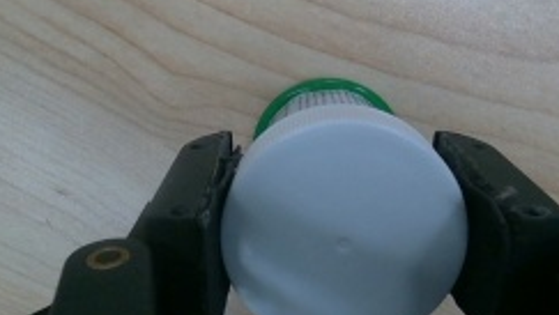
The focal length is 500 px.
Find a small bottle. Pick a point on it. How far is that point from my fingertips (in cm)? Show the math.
Where the fingertips would meet: pixel (333, 173), depth ≈ 11.2 cm
Small bottle: pixel (343, 228), depth ≈ 8.1 cm
Ahead = object depth - fingertip depth = 8.1 - 11.2 = -3.1 cm
Right of the fingertips ≈ -0.1 cm
Down from the fingertips ≈ 0.7 cm
Straight-line distance = sqrt(ahead^2 + right^2 + down^2) = sqrt((-3.1)^2 + (-0.1)^2 + 0.7^2) = 3.2 cm
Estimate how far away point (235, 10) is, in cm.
12.3
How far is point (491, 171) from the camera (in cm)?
8.5
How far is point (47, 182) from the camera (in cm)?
13.6
